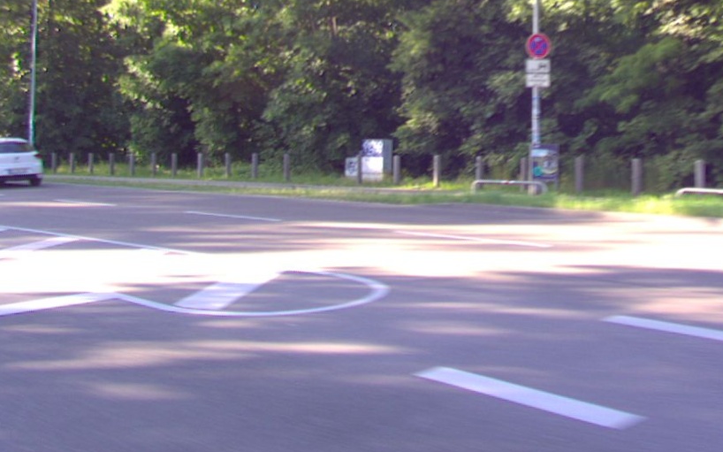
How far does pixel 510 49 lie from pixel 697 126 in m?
6.29

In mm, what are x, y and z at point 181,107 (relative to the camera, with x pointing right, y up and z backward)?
(-7960, 5296, -41718)

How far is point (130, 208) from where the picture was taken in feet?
65.6

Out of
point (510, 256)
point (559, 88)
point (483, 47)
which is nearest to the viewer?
point (510, 256)

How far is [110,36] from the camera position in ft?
155

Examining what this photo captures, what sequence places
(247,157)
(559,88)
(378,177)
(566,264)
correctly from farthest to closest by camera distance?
(247,157), (378,177), (559,88), (566,264)

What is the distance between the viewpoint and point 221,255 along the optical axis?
11.9 metres

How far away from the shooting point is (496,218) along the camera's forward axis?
15.2 metres

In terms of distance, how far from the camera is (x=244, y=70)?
101ft

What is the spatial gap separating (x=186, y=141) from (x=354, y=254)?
30613 mm

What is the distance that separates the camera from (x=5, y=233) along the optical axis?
15751mm

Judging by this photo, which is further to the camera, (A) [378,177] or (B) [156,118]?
(B) [156,118]

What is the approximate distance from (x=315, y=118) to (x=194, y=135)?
14.5m

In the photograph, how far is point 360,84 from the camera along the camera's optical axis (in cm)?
3074

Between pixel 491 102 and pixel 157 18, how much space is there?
15.5 meters

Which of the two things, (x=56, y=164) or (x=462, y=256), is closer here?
(x=462, y=256)

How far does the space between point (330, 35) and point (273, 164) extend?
5725 millimetres

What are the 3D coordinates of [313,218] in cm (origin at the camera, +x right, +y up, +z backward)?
(-81, 15, -1634)

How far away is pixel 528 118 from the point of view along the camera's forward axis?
2464 cm

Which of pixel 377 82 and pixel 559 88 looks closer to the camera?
pixel 559 88

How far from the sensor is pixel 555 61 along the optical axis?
23.0 m

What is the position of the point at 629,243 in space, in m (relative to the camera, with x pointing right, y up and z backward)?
(3.52, -0.26, -11.30)

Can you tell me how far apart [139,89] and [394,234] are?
2958 centimetres
